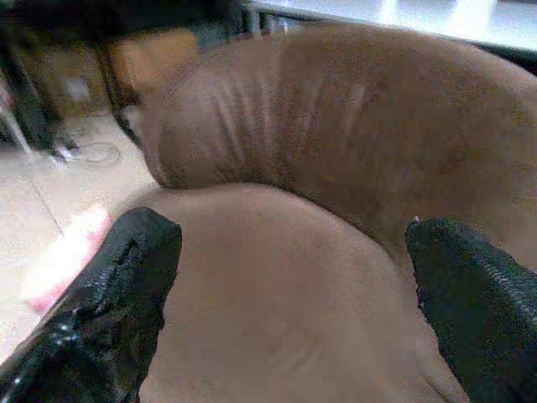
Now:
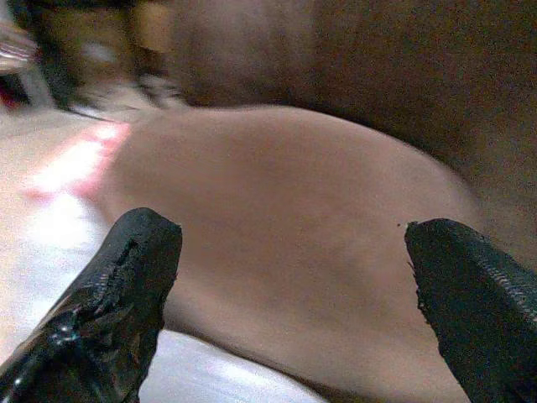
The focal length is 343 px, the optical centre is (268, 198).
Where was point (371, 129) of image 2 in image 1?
[323, 214]
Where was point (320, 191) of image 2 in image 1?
[272, 301]
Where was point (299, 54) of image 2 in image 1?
[260, 144]
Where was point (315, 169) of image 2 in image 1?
[269, 275]
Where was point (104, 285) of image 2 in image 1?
on the gripper
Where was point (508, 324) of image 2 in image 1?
on the gripper
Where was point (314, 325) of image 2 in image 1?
out of view
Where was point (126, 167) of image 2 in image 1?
hidden
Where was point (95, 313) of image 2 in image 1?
on the gripper
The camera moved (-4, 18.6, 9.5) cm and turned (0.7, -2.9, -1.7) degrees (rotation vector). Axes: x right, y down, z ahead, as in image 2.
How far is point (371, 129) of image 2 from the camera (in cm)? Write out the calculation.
Match in image 1: (323, 214)
Lens distortion: small
Without the rotation = (323, 214) rotated by (-0.7, 2.9, 1.7) degrees = (340, 220)
Shift in y = 220 − 129 = 91 px
Pixels from centre = 220 − 198 = 22 px
Depth = (focal length × move down − pixels from centre × move ahead) / shift = (343 × 18.6 − 22 × 9.5) / 91 = (6379.8 − 209) / 91 = 6170.8 / 91 = 67.8 cm
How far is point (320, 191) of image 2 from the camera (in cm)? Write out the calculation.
Match in image 1: (272, 301)
Lens distortion: small
Without the rotation = (272, 301) rotated by (-0.7, 2.9, 1.7) degrees = (286, 306)
Shift in y = 306 − 191 = 115 px
Pixels from centre = 306 − 198 = 108 px
Depth = (focal length × move down − pixels from centre × move ahead) / shift = (343 × 18.6 − 108 × 9.5) / 115 = (6379.8 − 1026) / 115 = 5353.8 / 115 = 46.6 cm
